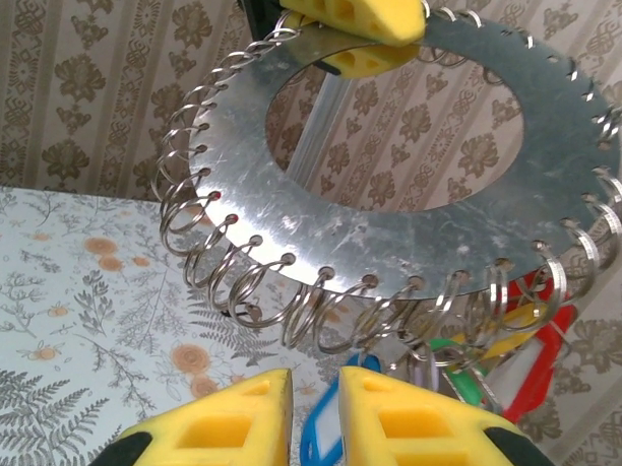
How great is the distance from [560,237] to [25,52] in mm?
695

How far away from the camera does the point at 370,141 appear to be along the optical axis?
80.3 cm

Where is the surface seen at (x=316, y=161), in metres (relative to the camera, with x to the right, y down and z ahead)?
(0.013, -0.164, 0.916)

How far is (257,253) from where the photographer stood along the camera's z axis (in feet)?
0.355

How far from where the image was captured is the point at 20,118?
591 mm

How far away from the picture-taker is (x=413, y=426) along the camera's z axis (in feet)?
0.234

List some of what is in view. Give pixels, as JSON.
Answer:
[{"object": "keyring", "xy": [390, 210]}]

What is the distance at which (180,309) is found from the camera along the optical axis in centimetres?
47.9

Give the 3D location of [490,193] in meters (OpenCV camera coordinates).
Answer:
(0.050, -0.011, 0.111)

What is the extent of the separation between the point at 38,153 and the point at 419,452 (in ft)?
2.442

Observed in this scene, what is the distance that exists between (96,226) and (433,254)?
56.4 centimetres

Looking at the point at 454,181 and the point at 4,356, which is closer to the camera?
the point at 4,356

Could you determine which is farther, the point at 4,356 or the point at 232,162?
the point at 4,356

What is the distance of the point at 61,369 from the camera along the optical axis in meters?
0.347

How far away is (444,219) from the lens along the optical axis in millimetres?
108

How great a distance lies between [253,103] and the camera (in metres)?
0.144

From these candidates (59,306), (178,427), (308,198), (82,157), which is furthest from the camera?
(82,157)

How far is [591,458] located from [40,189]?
898 mm
